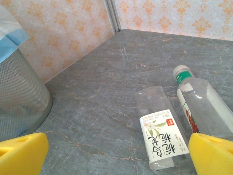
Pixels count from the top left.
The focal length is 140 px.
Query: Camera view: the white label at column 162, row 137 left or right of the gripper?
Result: Right.
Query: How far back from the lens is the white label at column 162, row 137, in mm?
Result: 228 mm.
